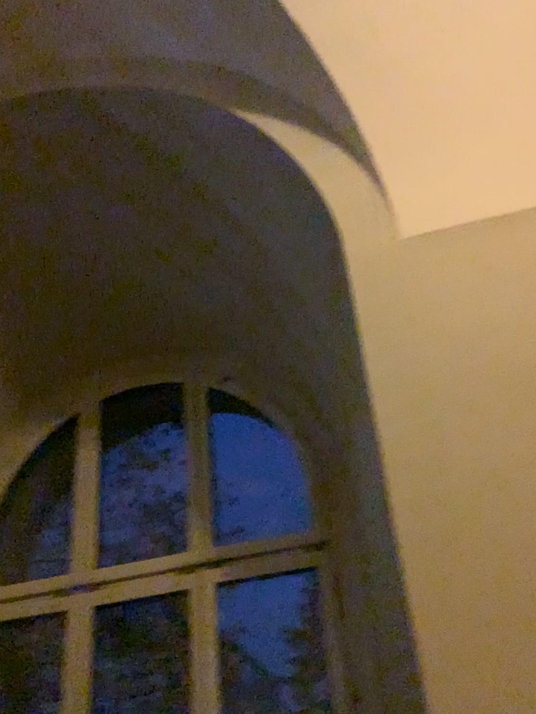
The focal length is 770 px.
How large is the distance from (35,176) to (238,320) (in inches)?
38.9

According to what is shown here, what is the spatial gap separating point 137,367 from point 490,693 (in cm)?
266

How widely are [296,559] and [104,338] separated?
143 centimetres

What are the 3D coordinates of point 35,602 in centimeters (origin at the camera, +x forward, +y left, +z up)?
(323, 98, -104)

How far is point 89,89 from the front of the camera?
9.29ft

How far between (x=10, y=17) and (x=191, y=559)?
2147 mm

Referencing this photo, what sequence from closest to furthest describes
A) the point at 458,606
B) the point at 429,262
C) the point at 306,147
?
the point at 458,606
the point at 429,262
the point at 306,147

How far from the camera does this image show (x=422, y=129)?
7.06ft

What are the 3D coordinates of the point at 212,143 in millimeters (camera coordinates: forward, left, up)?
(2644, 186, 721)

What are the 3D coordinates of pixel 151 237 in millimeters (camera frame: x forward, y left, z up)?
(3207, 479, 490)

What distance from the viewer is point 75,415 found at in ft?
12.3

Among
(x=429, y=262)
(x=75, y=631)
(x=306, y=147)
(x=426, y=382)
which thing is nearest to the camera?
(x=426, y=382)

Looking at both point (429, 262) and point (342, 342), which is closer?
point (429, 262)

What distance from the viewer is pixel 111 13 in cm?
268

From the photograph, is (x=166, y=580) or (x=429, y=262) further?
(x=166, y=580)

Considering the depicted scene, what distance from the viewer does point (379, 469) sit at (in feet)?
5.59

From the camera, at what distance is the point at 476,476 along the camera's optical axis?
64.2 inches

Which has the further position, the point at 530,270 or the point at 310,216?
the point at 310,216

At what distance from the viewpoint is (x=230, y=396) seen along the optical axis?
3740 millimetres

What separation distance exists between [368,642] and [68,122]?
220 centimetres

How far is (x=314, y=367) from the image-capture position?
116 inches

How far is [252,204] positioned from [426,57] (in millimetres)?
764

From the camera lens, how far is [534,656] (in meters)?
1.41
